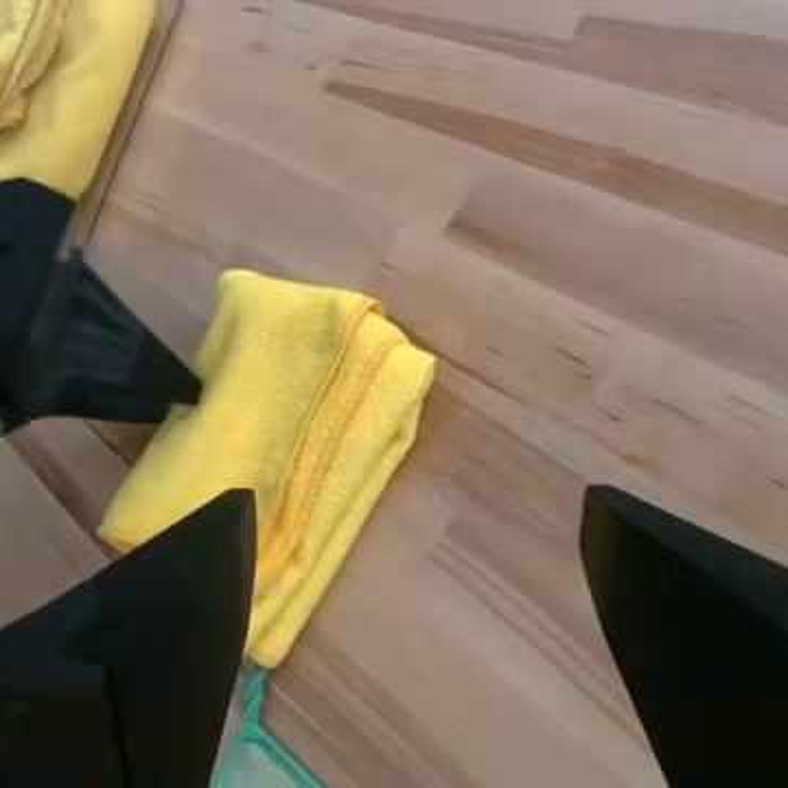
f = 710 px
Q: How far would my fingertips travel in a straight line to get to the cloth at x=47, y=152, in m? Just the number.
A: 0.414
Q: Determine the axial distance between the fingertips and the bright yellow microfiber towel at x=298, y=427. Report lengths in m. Just the number.
A: 0.184
Q: How far across, left or right, is the bright yellow microfiber towel at x=298, y=427 from the jaws, in m? Just the number. Use signs: + is right.
A: -0.036
